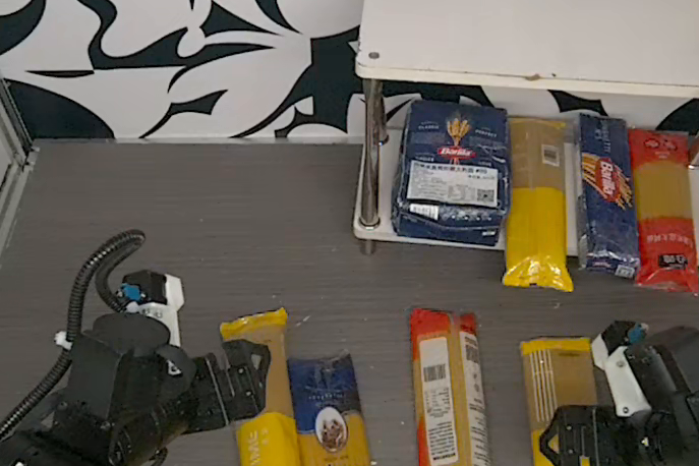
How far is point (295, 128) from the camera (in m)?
1.252
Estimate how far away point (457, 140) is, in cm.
105.0
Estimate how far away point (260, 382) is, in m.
0.701
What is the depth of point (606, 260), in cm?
97.6
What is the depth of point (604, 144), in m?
1.094
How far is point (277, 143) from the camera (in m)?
1.273
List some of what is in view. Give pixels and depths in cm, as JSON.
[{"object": "red yellow spaghetti bag", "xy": [666, 257], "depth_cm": 96.2}, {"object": "blue Barilla pasta box", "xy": [450, 186], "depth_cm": 100.3}, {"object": "blue Barilla spaghetti bag", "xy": [607, 233], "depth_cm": 98.9}]
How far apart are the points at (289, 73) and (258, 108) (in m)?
0.093
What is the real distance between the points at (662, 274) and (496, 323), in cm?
21.6
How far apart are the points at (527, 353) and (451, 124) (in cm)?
32.6
